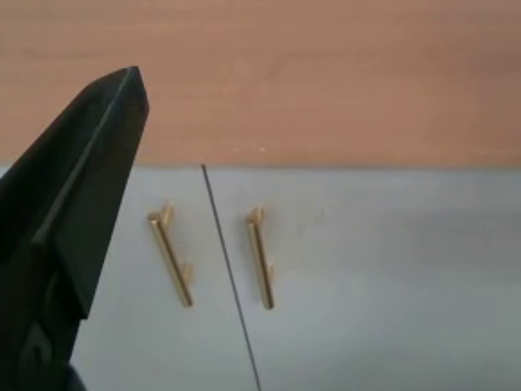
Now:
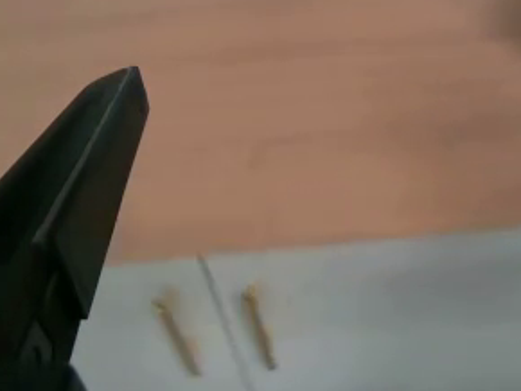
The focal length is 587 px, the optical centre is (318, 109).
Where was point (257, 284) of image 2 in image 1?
[264, 207]
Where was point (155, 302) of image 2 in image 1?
[151, 216]
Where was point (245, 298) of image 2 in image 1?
[249, 221]
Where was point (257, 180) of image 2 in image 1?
[274, 92]
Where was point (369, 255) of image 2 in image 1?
[390, 185]
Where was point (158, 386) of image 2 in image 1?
[150, 318]
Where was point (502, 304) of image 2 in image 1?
out of view
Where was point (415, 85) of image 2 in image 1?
[457, 13]
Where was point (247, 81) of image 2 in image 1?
out of view
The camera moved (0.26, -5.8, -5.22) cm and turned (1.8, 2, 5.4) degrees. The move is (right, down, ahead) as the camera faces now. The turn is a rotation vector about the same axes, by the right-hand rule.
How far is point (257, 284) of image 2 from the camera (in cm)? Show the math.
Same point in image 1: (264, 207)
Lens distortion: small
Corrected for the turn = (264, 207) rotated by (-1.8, -2, -5.4) degrees = (253, 232)
Parallax in y = 232 − 284 = -52 px
Pixels from centre = 232 − 109 = 123 px
Depth = (focal length × move down − pixels from centre × move ahead) / parallax = (587 × (-5.8) − 123 × (-5.22)) / (-52) = (-3404.6 − (-642.06)) / (-52) = -2762.54 / (-52) = 53.1 cm
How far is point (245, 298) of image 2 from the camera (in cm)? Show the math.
Same point in image 1: (249, 221)
Lens distortion: small
Corrected for the turn = (249, 221) rotated by (-1.8, -2, -5.4) degrees = (239, 248)
Parallax in y = 248 − 298 = -50 px
Pixels from centre = 248 − 109 = 139 px
Depth = (focal length × move down − pixels from centre × move ahead) / parallax = (587 × (-5.8) − 139 × (-5.22)) / (-50) = (-3404.6 − (-725.58)) / (-50) = -2679.02 / (-50) = 53.6 cm
